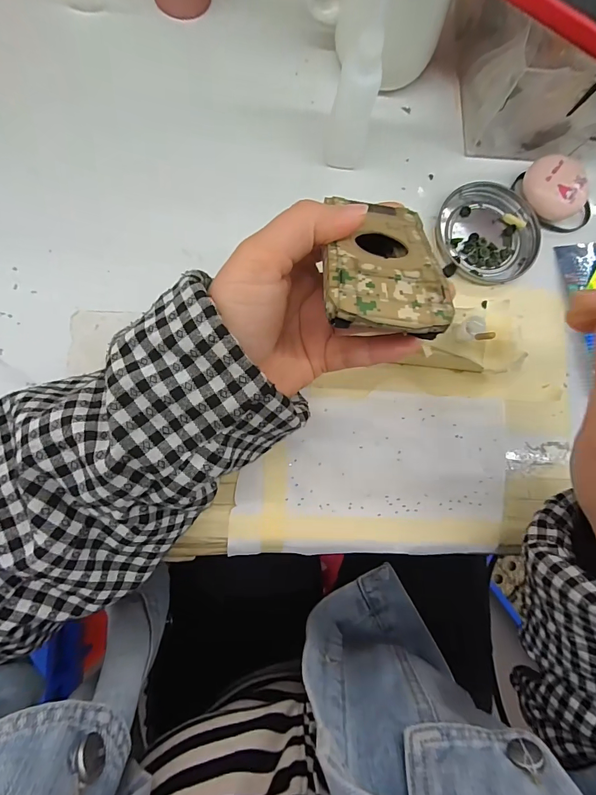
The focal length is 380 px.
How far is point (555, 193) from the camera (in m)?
0.28
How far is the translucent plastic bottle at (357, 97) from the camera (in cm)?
25.5
